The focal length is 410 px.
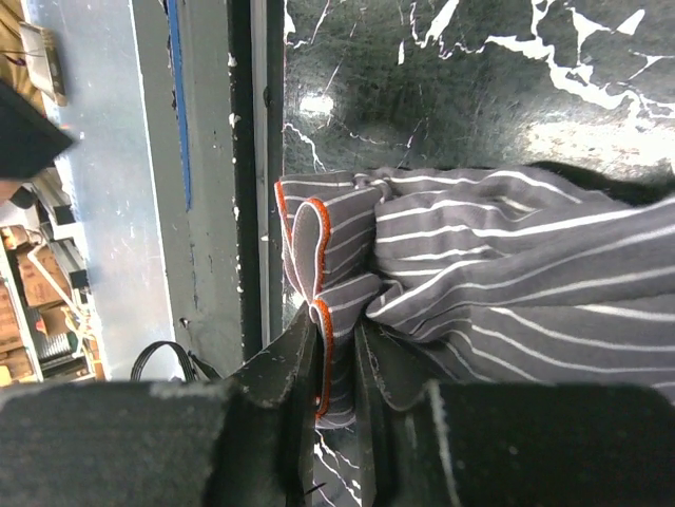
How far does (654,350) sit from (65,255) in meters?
0.810

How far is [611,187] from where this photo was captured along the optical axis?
0.094 meters

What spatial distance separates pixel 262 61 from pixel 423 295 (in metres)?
0.139

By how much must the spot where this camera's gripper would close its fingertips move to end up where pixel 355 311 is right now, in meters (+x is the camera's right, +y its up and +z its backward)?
(0.006, 0.004, 0.032)

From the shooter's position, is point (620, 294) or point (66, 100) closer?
point (620, 294)

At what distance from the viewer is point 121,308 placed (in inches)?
20.37

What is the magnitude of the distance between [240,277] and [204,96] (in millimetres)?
104

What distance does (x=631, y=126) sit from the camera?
0.291ft

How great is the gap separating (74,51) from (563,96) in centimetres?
46.5

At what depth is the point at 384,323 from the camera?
115 millimetres

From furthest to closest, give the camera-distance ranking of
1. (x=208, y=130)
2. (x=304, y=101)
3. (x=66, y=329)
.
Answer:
(x=66, y=329) > (x=208, y=130) > (x=304, y=101)

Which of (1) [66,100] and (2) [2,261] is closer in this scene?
(1) [66,100]

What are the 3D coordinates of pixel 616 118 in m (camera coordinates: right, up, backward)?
(0.061, 0.031, -0.090)

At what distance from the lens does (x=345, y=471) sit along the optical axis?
8.42 inches

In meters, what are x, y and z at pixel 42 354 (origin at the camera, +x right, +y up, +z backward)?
(-2.462, -0.793, -3.363)

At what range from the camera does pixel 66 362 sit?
3525 mm

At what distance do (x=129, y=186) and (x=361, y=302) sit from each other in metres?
0.325

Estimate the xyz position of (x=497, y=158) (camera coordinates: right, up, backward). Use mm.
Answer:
(43, 27, -113)

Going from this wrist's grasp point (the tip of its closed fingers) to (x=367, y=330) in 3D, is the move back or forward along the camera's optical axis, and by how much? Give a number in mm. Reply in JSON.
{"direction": "back", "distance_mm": 38}

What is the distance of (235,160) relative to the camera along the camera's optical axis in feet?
0.720

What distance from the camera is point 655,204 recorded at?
0.266 feet

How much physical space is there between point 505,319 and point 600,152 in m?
0.044

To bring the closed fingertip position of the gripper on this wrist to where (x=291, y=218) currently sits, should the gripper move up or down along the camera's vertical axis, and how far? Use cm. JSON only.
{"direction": "up", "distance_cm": 3.3}

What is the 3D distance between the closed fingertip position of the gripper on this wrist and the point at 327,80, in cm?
8.6

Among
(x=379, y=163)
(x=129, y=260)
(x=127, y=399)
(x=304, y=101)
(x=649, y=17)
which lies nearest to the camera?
(x=127, y=399)

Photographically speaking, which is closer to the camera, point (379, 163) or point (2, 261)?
point (379, 163)

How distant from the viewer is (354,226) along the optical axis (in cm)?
12.3
